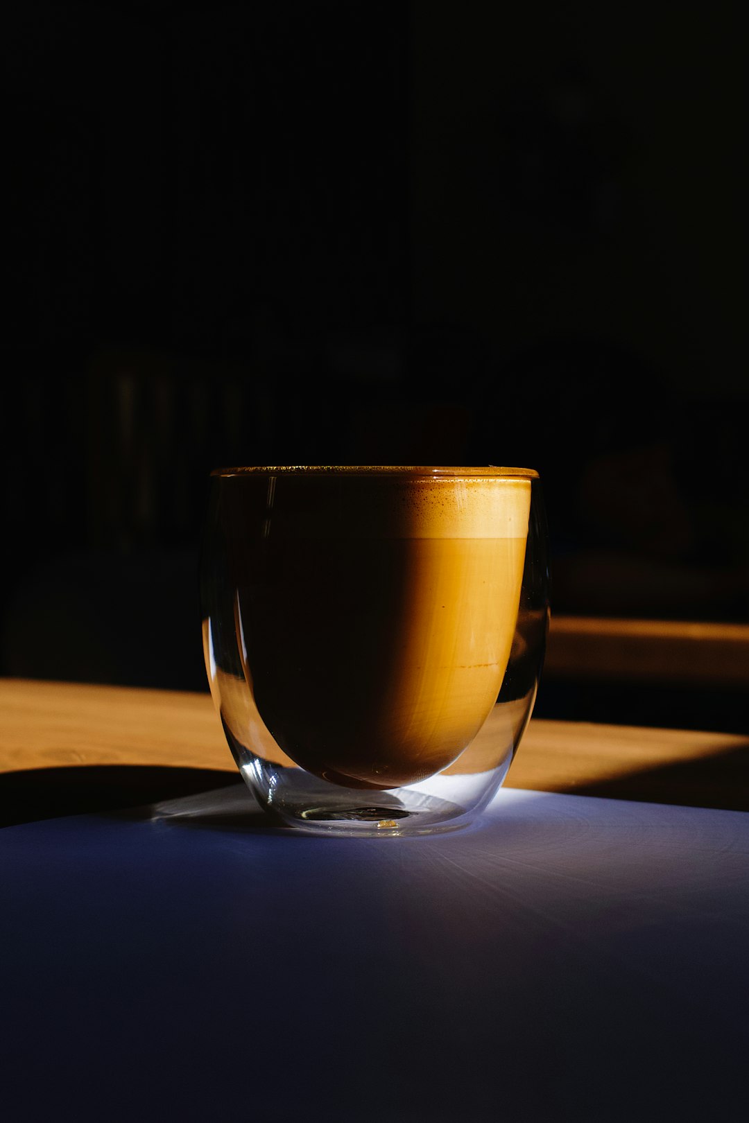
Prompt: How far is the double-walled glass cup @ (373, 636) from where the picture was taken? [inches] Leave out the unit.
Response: 17.2

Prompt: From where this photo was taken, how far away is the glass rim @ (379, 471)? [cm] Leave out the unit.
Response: 42.7

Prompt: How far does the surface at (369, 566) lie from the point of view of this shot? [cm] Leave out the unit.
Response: 43.3

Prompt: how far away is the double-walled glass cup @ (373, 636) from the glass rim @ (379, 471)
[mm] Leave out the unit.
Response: 41

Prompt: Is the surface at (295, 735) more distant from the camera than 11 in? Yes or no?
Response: yes

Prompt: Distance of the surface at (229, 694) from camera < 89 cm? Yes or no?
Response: yes

